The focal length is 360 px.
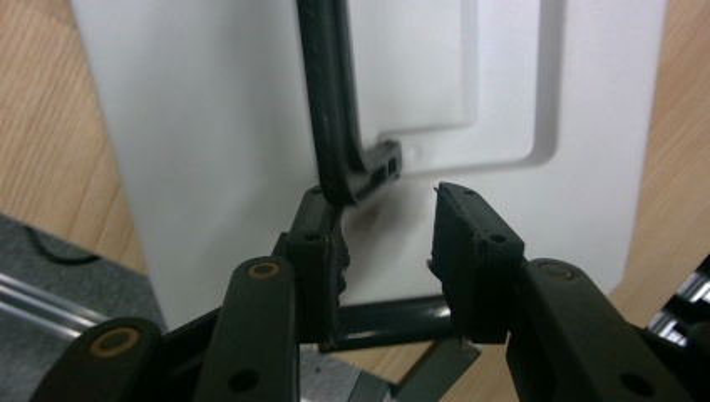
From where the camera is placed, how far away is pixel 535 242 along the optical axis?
0.129 meters

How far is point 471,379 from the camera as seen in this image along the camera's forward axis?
0.566 ft

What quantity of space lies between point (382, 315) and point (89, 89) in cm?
13.3

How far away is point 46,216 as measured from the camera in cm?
14.1

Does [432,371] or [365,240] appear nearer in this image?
[365,240]

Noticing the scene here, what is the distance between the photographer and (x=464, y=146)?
0.123 meters

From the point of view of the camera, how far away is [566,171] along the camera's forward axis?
12.2 cm

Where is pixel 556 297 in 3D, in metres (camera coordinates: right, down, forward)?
(0.036, 0.017, 0.064)

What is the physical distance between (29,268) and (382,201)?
3.080ft

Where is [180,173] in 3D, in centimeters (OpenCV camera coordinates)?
(-5.7, -0.9, 11.9)

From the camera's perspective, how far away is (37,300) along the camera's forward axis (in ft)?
2.520

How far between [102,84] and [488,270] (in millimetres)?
121

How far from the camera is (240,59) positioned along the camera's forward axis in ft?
0.365

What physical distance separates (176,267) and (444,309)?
0.096 meters

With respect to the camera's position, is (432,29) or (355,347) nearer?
(432,29)

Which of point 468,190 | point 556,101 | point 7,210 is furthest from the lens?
point 7,210

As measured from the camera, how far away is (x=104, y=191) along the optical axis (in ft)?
0.460

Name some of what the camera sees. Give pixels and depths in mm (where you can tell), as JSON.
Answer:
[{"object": "lid", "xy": [210, 126], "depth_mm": 116}, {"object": "handle", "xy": [332, 109]}]
